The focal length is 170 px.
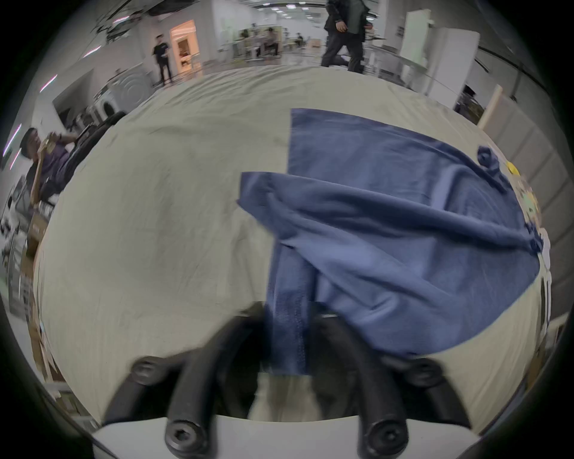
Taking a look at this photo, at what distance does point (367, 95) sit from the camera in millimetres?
307

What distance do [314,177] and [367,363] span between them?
148mm

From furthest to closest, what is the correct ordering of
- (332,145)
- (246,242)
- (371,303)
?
(332,145) > (246,242) > (371,303)

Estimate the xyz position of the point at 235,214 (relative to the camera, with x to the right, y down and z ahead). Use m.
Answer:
(-0.045, -0.014, 0.142)

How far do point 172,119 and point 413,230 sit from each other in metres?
0.444

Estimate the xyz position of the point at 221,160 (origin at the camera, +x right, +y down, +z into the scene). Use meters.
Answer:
(-0.076, -0.081, 0.176)

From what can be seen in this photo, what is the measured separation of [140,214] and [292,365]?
8.15 inches

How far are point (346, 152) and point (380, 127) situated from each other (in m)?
0.108

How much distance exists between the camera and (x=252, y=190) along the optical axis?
14.8cm

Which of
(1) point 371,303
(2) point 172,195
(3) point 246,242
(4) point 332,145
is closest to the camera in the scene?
(1) point 371,303

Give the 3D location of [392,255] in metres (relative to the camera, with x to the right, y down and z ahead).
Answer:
(0.086, 0.020, 0.121)

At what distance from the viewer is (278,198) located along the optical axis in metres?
0.142

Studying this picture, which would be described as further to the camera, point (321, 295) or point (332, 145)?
point (332, 145)

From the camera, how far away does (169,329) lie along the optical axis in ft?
0.315

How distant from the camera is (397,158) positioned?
0.173 metres

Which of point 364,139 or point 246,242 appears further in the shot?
point 364,139

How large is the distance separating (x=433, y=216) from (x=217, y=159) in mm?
235

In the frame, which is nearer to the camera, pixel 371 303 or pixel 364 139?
pixel 371 303

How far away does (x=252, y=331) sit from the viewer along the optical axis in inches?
2.99

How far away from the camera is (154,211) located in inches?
5.77

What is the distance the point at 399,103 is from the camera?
0.307 meters

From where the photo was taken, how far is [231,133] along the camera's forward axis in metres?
0.203

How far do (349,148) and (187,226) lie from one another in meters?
0.192
